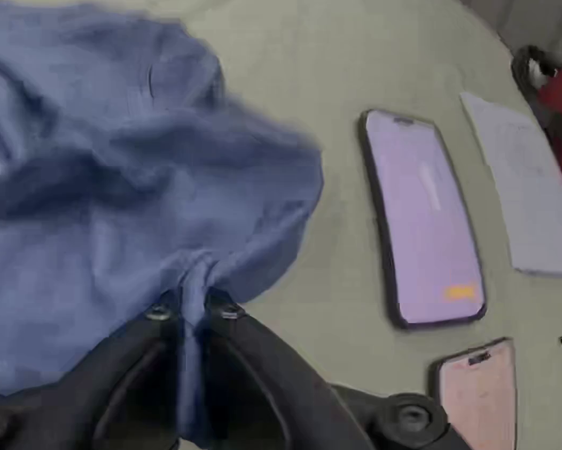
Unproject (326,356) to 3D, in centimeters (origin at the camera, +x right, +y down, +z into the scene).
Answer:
(2.5, 6.5, 14.4)

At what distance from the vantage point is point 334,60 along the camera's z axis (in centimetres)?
26.8

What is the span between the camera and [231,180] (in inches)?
5.09

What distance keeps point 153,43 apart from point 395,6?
47.7 centimetres

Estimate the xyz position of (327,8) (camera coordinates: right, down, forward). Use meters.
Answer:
(0.082, -0.281, 0.340)

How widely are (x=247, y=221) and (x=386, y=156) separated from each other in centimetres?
13.2

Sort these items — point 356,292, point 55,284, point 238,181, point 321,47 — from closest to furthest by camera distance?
1. point 55,284
2. point 238,181
3. point 356,292
4. point 321,47

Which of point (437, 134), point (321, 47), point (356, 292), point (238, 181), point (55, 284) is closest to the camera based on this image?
point (55, 284)

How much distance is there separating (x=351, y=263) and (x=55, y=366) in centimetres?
14.9

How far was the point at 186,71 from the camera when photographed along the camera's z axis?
0.145m

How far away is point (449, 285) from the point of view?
0.171m

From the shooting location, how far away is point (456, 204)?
0.204 m

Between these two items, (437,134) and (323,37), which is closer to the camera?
(437,134)

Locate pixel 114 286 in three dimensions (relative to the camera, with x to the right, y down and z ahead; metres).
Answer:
(-0.057, 0.024, 0.096)

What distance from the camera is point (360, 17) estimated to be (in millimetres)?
348

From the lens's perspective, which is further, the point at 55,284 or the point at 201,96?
the point at 201,96

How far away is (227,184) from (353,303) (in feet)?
0.302

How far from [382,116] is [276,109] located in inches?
3.45

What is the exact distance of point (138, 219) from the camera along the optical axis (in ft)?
0.363

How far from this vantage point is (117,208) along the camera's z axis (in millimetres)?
110

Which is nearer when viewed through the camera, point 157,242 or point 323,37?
point 157,242

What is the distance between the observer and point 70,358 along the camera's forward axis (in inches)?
3.20

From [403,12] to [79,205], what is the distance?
0.550 meters
